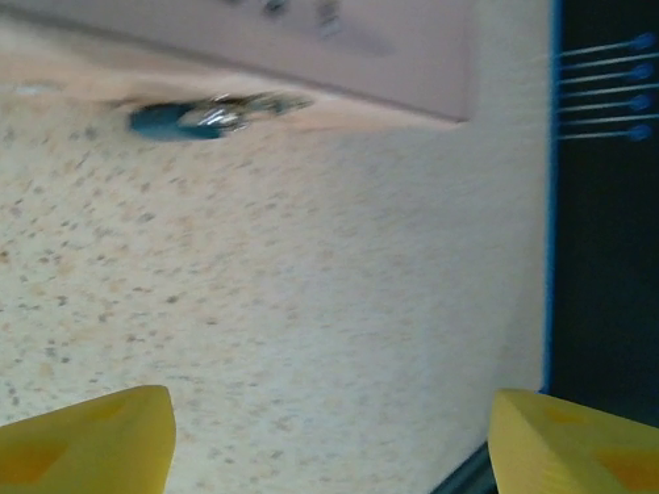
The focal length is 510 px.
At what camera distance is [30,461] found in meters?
0.07

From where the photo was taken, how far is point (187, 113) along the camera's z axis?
0.17 meters

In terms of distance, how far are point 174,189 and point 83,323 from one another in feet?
0.21

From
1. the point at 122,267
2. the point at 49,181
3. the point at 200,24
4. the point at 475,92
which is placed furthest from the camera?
the point at 475,92

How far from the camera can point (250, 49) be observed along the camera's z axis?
0.13 m

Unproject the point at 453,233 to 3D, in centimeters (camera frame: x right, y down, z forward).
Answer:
(10.3, -1.2, 42.7)

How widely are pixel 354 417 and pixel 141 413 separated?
263 mm

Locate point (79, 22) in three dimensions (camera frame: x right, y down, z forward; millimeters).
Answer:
(-48, -43, 95)

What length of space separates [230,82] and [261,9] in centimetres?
2.0

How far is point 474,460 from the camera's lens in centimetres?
47.9

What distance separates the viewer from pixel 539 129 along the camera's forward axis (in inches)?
23.59

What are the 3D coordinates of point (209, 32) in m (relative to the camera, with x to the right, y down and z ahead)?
(-0.028, -0.051, 0.118)

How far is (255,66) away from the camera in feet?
0.43

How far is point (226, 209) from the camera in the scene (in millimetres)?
236

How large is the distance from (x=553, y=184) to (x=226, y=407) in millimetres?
564

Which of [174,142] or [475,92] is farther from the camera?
[475,92]

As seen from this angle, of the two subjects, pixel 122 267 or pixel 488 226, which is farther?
pixel 488 226

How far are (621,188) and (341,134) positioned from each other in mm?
495

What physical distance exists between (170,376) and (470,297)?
12.22 inches

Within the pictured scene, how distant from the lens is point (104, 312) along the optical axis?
0.632 ft

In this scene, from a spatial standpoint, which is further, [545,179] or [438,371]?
[545,179]

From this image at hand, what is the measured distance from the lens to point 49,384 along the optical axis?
0.584ft

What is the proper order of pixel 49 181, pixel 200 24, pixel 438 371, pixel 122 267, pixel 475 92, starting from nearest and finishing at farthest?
1. pixel 200 24
2. pixel 49 181
3. pixel 122 267
4. pixel 438 371
5. pixel 475 92
